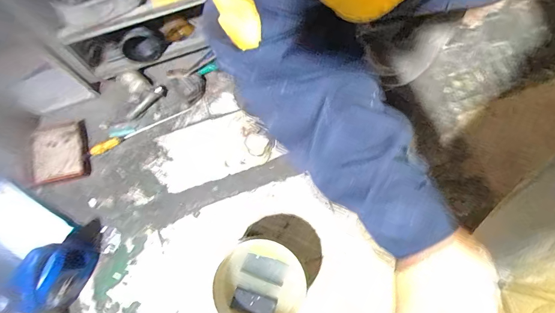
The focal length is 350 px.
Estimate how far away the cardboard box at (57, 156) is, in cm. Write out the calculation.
Opposite edges: (31, 157), (88, 147)
Real span ≈ 22.1 cm
Span in pixels = sqrt((88 - 31)^2 + (157 - 147)^2) = 58 px
Depth = focal length * real span / span in pixels = 350 * 22.1 / 58 = 133.4 cm
